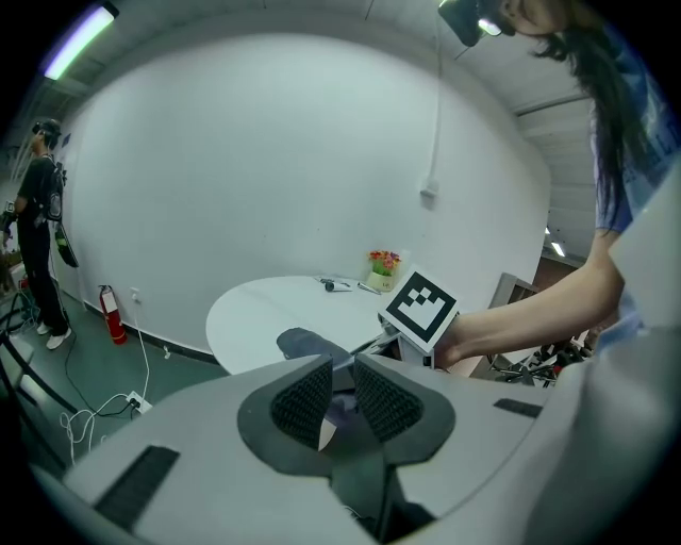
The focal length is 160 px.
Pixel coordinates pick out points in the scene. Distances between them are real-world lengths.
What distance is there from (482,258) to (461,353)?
4.052 ft

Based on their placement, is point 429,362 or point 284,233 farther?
point 284,233

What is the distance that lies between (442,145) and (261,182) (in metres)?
1.009

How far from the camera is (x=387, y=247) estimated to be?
824 mm

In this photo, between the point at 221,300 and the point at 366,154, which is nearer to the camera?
the point at 221,300

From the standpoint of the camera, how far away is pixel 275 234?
716mm

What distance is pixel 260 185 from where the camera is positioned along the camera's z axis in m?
0.639

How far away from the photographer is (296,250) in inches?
29.70

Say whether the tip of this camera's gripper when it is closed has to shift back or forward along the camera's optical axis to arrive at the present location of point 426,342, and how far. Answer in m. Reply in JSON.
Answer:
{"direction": "forward", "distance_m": 0.023}

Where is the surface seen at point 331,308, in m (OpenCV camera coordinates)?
(-0.035, 0.105, 0.505)

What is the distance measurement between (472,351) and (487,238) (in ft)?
4.109

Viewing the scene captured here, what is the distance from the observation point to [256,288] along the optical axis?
51.1 centimetres

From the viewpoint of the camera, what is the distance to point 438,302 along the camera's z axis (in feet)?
0.462

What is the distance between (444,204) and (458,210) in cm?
12.0

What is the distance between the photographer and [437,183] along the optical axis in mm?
717

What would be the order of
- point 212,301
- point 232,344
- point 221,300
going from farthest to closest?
point 212,301, point 221,300, point 232,344

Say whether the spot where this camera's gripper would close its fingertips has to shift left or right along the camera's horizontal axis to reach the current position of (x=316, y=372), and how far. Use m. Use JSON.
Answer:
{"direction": "left", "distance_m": 0.024}

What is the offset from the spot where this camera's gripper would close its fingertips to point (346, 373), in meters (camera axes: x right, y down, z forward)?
(-0.003, 0.061, 0.060)

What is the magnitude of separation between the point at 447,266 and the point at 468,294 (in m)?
0.369

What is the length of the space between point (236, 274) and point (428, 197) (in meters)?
1.103

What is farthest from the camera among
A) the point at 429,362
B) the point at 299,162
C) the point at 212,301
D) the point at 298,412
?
the point at 212,301

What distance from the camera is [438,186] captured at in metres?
0.724

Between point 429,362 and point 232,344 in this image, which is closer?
point 429,362

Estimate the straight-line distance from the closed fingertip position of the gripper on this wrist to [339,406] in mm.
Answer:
125

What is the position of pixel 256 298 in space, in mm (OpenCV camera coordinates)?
(-261, 72, 455)

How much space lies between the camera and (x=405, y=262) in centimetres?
77.6

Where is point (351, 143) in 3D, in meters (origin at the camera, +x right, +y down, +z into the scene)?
(0.044, -0.633, 0.640)
